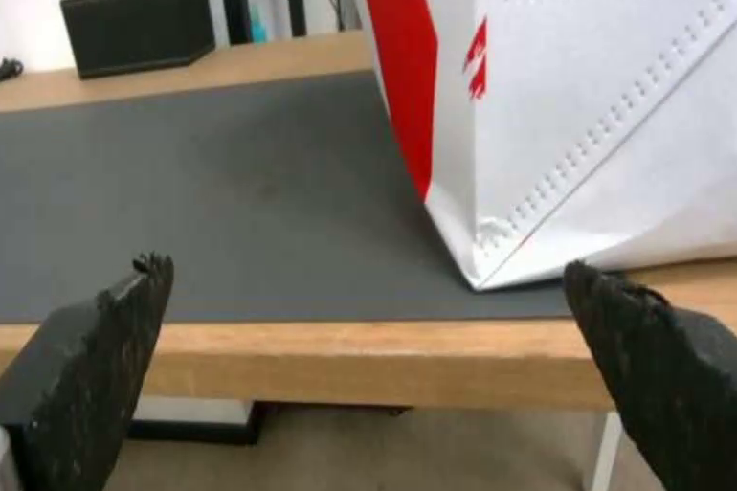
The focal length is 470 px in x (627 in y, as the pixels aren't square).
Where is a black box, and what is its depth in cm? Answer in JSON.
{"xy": [140, 27], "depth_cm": 72.8}
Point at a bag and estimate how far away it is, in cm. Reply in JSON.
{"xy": [583, 79], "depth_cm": 19.2}
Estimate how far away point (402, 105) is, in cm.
24.0
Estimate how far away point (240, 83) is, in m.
0.60
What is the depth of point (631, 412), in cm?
9.7
